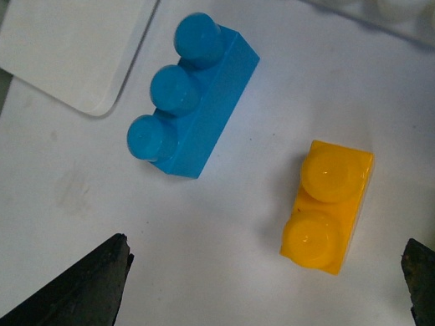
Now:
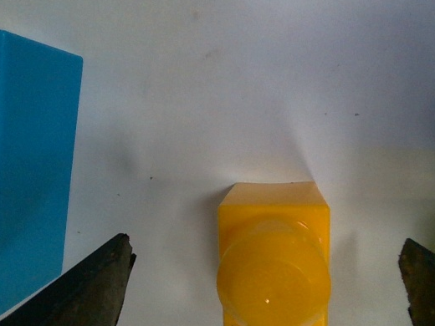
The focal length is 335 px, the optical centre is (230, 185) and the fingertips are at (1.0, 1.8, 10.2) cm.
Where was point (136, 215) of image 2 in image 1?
[256, 154]
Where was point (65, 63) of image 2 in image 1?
[252, 58]
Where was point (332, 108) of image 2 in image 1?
[399, 119]
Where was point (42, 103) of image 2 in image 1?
[235, 73]
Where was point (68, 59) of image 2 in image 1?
[254, 57]
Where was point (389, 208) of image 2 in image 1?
[420, 192]
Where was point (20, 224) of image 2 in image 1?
[198, 132]
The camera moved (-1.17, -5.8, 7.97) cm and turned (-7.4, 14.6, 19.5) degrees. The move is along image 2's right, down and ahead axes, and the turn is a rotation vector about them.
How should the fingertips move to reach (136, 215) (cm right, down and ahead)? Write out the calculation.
Same point in image 1: (256, 154)
Lens distortion: small
Without the rotation = (256, 154) rotated by (7.4, -14.6, -19.5) degrees = (151, 117)
Parallax in y = 117 − 215 = -98 px
Pixels from centre = 117 − 185 = -68 px
Depth = (focal length × move down − pixels from centre × move ahead) / parallax = (335 × (-5.8) − (-68) × 7.97) / (-98) = (-1943 − (-541.96)) / (-98) = -1401.04 / (-98) = 14.3 cm
Right of the camera = (x − centre x) × depth / focal length = (136 − 230) × 14.3 / 335 = -4.0 cm
Down from the camera = (y − centre y) × depth / focal length = (215 − 185) × 14.3 / 335 = 1.3 cm
From the fingertips = (right, down, depth) − fingertips = (-4.0, 1.3, 14.3) − (1.0, 1.8, 10.2) = (-5.0, -0.5, 4.1) cm
Between the fingers? no
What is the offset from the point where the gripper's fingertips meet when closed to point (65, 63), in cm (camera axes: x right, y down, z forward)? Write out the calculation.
Same point in image 1: (252, 58)
Lens distortion: small
Without the rotation = (252, 58) rotated by (7.4, -14.6, -19.5) degrees = (110, 16)
Parallax in y = 16 − 63 = -47 px
Pixels from centre = 16 − 185 = -169 px
Depth = (focal length × move down − pixels from centre × move ahead) / parallax = (335 × (-5.8) − (-169) × 7.97) / (-47) = (-1943 − (-1346.93)) / (-47) = -596.07 / (-47) = 12.7 cm
Right of the camera = (x − centre x) × depth / focal length = (65 − 230) × 12.7 / 335 = -6.3 cm
Down from the camera = (y − centre y) × depth / focal length = (63 − 185) × 12.7 / 335 = -4.6 cm
From the fingertips = (right, down, depth) − fingertips = (-6.3, -4.6, 12.7) − (1.0, 1.8, 10.2) = (-7.3, -6.4, 2.5) cm
Between the fingers? no
